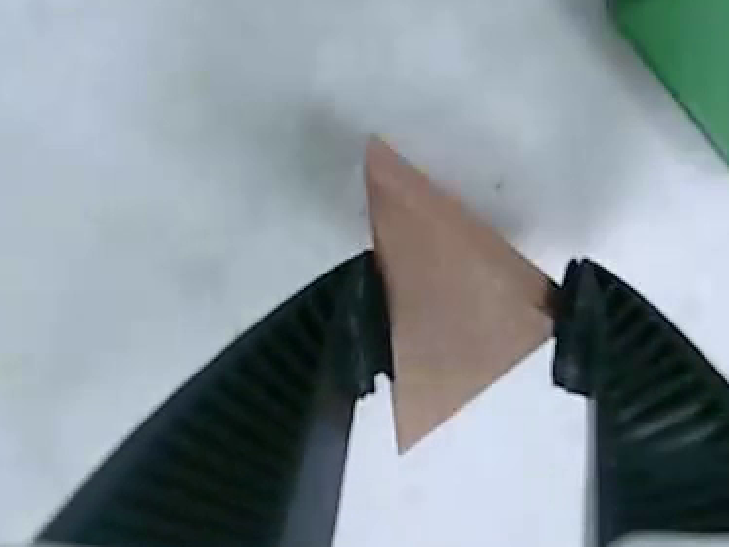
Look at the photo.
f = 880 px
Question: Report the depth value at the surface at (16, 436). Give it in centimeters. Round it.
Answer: Estimated at 16 cm.

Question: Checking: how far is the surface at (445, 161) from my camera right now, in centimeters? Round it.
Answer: Roughly 13 cm.

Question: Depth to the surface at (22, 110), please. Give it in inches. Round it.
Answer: 5 in or so.

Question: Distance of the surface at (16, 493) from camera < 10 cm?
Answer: Nope

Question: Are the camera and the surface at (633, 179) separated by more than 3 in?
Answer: Yep

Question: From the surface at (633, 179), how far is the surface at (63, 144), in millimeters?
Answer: 83 mm

